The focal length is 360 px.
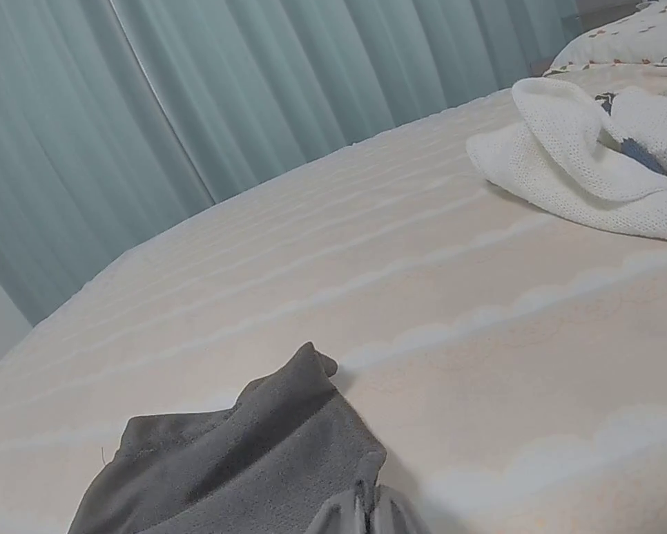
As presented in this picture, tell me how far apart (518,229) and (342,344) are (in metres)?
0.132

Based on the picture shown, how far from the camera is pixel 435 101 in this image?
4.100 feet

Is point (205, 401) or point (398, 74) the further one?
point (398, 74)

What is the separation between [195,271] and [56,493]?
334mm

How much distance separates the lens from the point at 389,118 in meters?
1.289

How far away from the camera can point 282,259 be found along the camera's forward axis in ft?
1.152

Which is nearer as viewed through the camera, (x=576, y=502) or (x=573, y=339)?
(x=576, y=502)

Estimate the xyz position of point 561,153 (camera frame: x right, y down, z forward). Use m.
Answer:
(0.130, -0.069, 0.180)

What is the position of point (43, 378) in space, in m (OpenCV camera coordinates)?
(-0.413, 0.144, 0.412)

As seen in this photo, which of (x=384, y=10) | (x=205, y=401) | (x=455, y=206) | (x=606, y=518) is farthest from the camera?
(x=384, y=10)

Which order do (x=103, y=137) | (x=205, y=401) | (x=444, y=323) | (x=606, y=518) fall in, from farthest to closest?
(x=103, y=137), (x=205, y=401), (x=444, y=323), (x=606, y=518)

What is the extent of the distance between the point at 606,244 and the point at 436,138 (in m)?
0.468

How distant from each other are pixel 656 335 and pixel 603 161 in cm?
11.6

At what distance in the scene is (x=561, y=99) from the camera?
0.651 ft

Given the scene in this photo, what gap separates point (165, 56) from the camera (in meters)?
1.218

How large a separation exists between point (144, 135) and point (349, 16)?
0.909m

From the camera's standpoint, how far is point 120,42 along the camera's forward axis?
1.184m

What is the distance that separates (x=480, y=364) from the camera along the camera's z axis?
132mm

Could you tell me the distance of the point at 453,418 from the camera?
0.116 metres

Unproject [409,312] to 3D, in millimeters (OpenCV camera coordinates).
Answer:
(40, 24, 184)

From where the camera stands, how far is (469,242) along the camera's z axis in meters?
0.221

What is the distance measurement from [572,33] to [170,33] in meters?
1.542

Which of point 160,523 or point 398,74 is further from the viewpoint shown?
point 398,74
